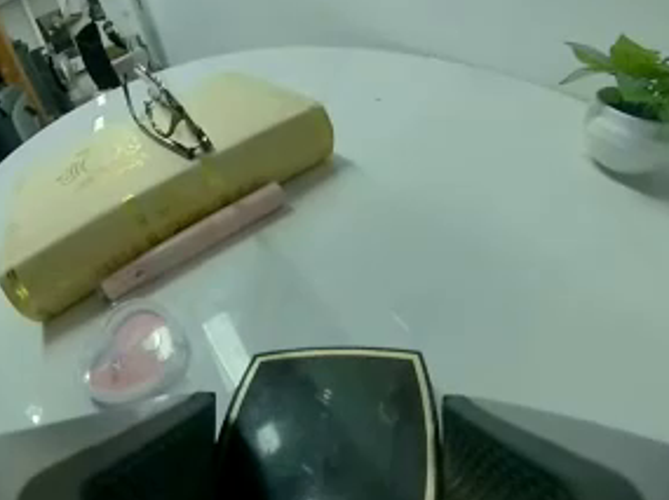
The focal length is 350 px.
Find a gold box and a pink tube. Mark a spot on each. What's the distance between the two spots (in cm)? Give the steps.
Gold box: pixel (165, 188), depth ≈ 20.1 cm
Pink tube: pixel (196, 245), depth ≈ 20.9 cm
Difference in the image plane ≈ 3.8 cm
Depth difference = 20.9 - 20.1 = 0.8 cm
Total distance = sqrt(difference in the image plane^2 + depth difference^2) = sqrt(3.8^2 + 0.8^2) = 3.9 cm
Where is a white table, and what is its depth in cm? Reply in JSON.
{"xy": [505, 271], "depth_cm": 16.2}
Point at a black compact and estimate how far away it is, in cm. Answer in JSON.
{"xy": [320, 470], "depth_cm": 8.8}
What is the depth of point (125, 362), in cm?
16.2
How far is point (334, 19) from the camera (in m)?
0.547
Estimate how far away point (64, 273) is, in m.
0.181
